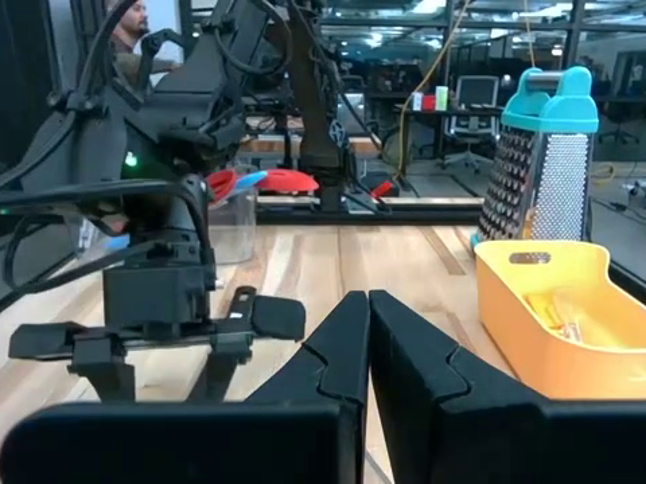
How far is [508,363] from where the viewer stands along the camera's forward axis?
15.46 inches

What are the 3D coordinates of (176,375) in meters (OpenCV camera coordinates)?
(-0.125, 0.115, 0.379)

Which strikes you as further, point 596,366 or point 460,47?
point 460,47

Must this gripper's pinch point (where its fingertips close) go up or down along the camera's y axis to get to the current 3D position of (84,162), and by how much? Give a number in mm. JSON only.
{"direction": "up", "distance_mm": 63}

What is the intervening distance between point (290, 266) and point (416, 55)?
12.441 ft

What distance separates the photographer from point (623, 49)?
3868 mm

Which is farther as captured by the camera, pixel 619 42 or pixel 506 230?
pixel 619 42

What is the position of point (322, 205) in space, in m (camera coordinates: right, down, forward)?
(-0.001, -0.065, 0.776)

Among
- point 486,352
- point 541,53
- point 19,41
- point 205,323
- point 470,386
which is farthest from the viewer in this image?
point 541,53

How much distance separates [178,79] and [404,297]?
336 mm

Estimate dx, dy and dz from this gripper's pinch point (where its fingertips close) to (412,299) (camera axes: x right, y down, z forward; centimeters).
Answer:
(9.1, 4.8, 40.1)

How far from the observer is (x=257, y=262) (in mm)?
607

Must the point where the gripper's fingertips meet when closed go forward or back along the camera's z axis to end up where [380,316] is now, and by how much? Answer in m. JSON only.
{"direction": "back", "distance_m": 0.020}

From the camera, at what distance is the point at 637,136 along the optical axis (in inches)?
161.01

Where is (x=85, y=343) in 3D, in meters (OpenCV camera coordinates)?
(-0.142, 0.061, 0.266)

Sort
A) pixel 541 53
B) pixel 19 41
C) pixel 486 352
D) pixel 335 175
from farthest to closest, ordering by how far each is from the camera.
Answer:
pixel 541 53, pixel 19 41, pixel 335 175, pixel 486 352

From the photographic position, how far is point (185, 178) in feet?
0.970

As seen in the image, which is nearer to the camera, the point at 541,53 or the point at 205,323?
the point at 205,323

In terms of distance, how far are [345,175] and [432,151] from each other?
406.6 cm

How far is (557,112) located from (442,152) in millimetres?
4276

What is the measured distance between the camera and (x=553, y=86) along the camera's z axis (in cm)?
52.4

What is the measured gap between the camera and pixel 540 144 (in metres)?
0.489

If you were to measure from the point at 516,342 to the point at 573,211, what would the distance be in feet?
0.757

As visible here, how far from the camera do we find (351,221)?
2.475 feet

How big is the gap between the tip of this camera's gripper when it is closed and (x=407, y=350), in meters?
0.036

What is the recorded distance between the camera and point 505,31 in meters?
3.726

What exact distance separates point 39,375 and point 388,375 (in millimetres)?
402
